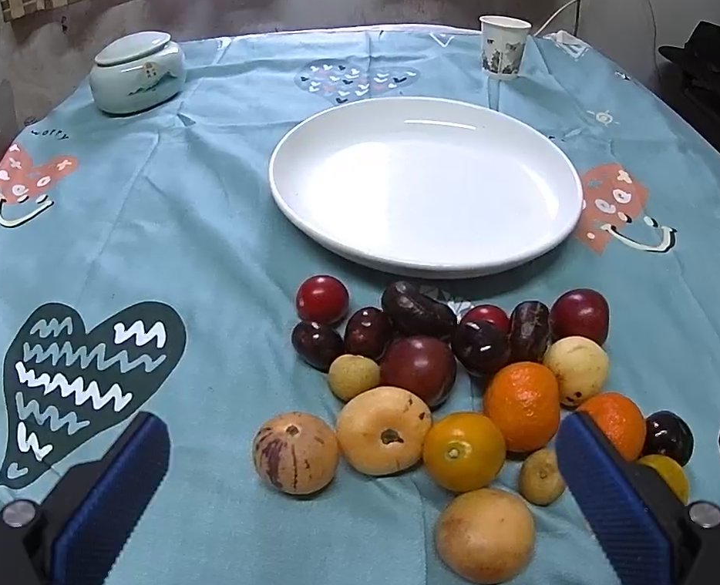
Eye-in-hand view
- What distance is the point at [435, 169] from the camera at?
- Approx. 41.1 centimetres
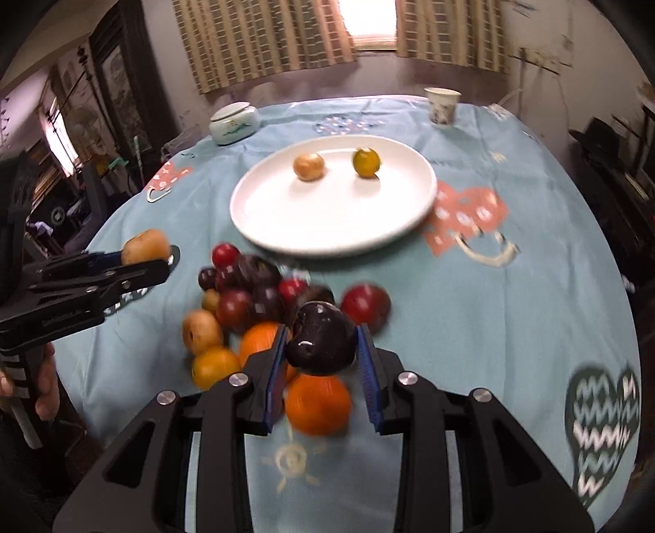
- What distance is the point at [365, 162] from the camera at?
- Approx. 30.2 centimetres
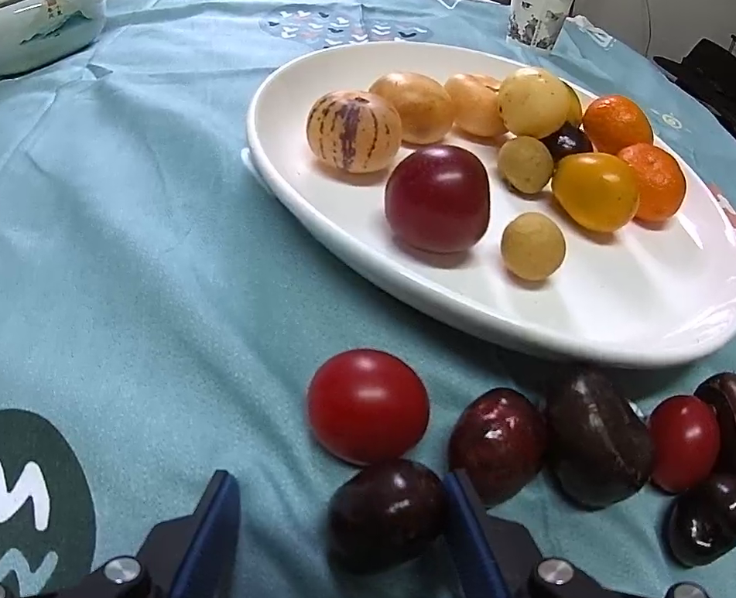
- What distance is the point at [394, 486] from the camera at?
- Approx. 10.2 centimetres
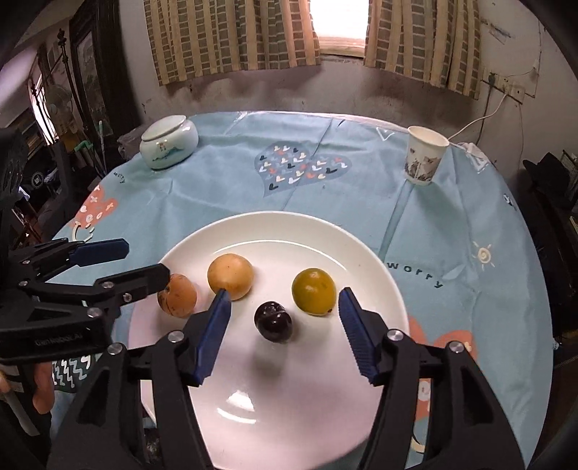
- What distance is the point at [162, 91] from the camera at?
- Approx. 100.1 centimetres
